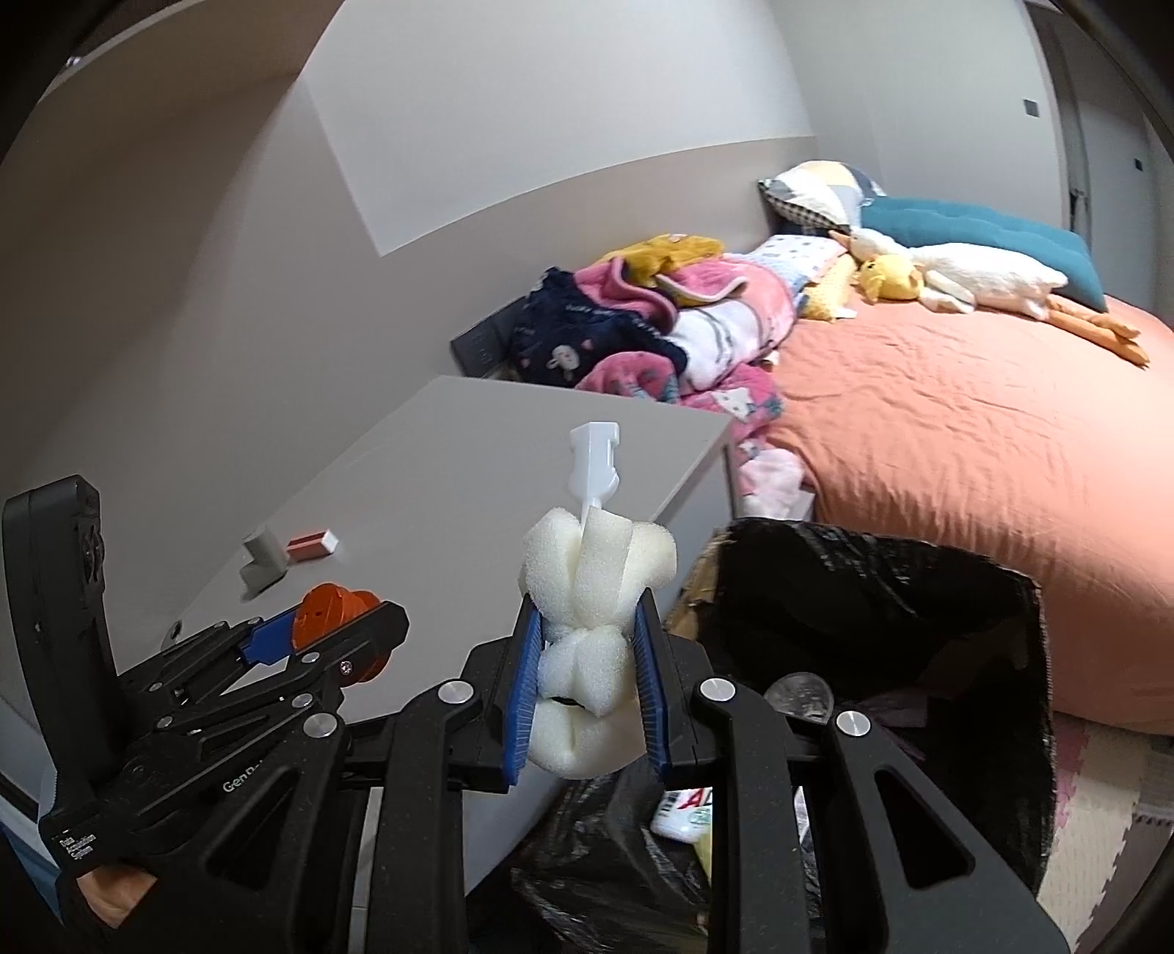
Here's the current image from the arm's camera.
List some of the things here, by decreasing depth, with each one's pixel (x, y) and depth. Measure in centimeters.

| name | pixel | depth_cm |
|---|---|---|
| checkered pillow | [817, 197] | 122.5 |
| yellow plush toy | [828, 298] | 102.1 |
| yellow plush toy | [891, 277] | 95.0 |
| navy blue clothing | [560, 334] | 64.9 |
| gray plastic object | [268, 563] | 38.7 |

